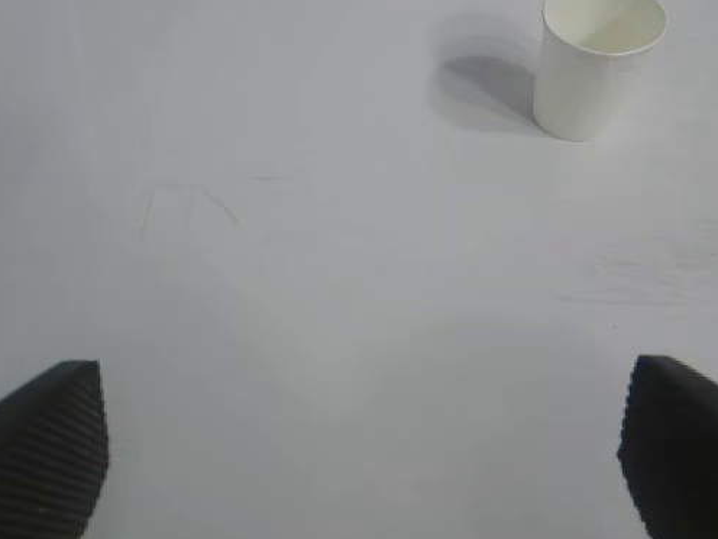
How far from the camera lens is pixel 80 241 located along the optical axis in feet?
1.48

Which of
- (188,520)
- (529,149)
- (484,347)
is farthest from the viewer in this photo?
(529,149)

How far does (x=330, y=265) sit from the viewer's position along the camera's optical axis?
442 mm

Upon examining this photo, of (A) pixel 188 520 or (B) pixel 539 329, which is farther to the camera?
(B) pixel 539 329

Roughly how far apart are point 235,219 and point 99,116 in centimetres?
13.4

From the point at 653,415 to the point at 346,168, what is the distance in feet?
1.26

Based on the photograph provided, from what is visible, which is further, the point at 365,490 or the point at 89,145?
the point at 89,145

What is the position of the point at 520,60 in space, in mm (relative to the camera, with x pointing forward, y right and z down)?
(544, 119, -155)

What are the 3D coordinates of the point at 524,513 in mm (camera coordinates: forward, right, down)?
(360, 79, 115)

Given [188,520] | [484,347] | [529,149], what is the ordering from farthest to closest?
[529,149], [484,347], [188,520]

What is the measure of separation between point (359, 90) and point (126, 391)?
260 millimetres

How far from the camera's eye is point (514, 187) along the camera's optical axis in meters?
0.48

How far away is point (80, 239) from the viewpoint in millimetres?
451

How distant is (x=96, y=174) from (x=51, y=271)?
0.247ft

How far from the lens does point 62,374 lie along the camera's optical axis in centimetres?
11.2

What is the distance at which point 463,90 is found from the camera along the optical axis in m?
0.53

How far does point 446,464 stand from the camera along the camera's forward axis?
374 millimetres

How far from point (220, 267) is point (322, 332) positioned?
0.246 feet

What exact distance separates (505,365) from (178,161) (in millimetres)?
246

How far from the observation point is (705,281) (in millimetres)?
433

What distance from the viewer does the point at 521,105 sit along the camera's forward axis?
0.52 metres

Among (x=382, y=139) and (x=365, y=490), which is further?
(x=382, y=139)

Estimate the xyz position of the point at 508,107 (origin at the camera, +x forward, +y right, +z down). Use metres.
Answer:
(0.516, 0.105, -0.113)
